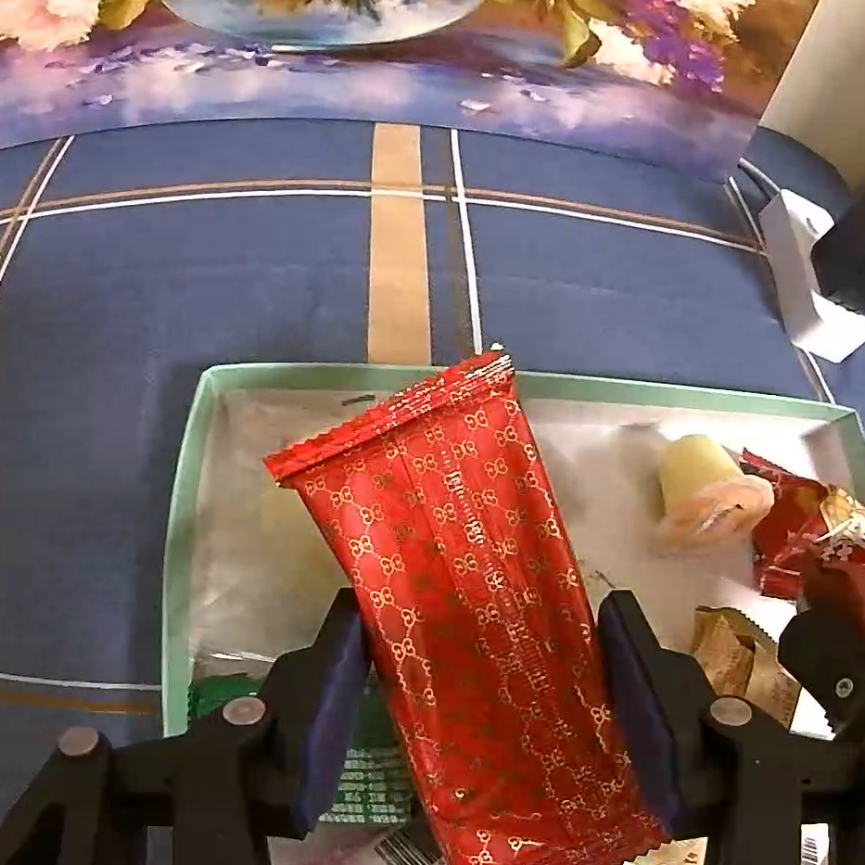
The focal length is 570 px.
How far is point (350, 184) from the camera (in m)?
0.26
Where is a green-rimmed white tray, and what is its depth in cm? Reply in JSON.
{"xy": [176, 525], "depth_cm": 15.4}
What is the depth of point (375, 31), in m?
0.24
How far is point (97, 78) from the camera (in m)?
0.21
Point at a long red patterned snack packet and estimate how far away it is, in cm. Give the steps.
Position in the image: (473, 638)
Opposite edges: (383, 684), (587, 593)
Apparent size = sqrt((587 - 383)**2 + (684 - 593)**2) = 223 px
Physical size ~ 4.4 cm
Depth = focal length * physical size / apparent size = 570 * 4.4 / 223 = 11.2 cm
